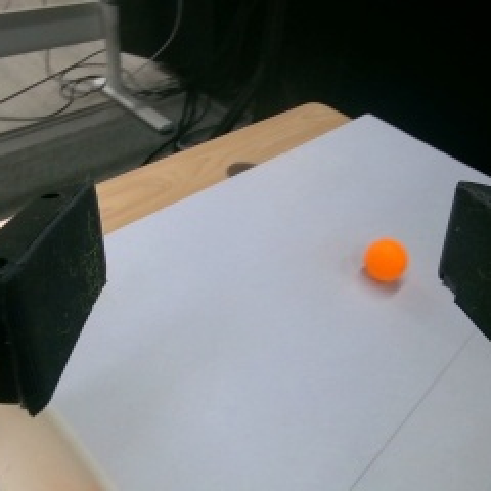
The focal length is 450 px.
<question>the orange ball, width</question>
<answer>Roughly 3.9 centimeters.</answer>
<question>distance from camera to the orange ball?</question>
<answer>Maybe 40.7 centimeters.</answer>
